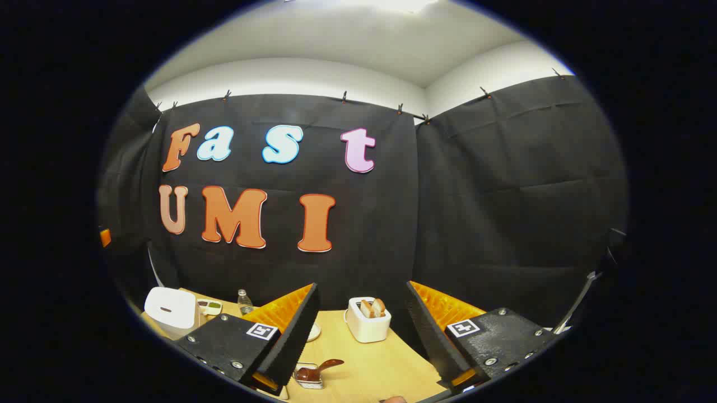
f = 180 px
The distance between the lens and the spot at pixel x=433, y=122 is 0.976 meters.
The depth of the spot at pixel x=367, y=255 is 0.888 meters.
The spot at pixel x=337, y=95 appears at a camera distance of 0.947 meters.
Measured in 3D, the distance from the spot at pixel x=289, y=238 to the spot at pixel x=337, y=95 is 1.012 meters.
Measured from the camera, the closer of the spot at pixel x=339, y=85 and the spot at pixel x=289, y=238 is the spot at pixel x=289, y=238.
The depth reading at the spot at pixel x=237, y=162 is 0.703 meters.
